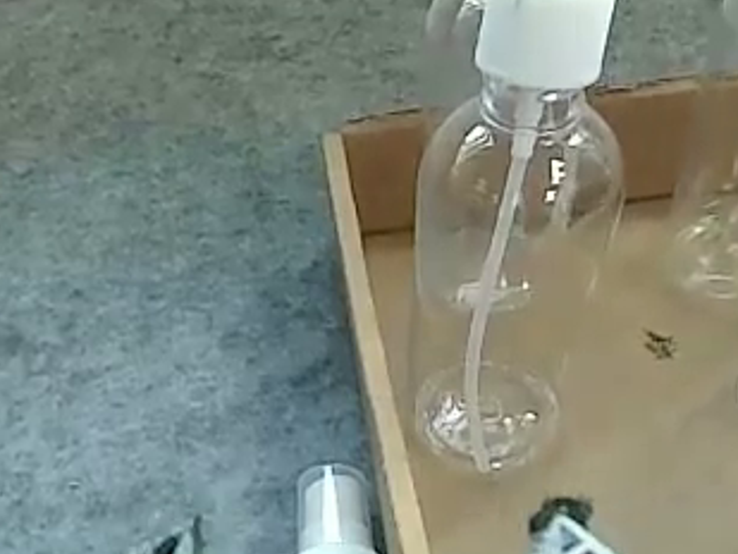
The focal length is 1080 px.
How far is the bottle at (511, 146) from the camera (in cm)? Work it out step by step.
Physical size ≈ 3.7 cm
Edges: (431, 143), (619, 152)
Size in pixels = √((619 - 431)² + (152 - 143)²) = 188 px
Distance = focal length × physical size / size in pixels = 1080 × 3.7 / 188 = 21.3 cm
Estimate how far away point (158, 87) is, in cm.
39.2
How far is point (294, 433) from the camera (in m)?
0.289
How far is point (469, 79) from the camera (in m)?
0.247
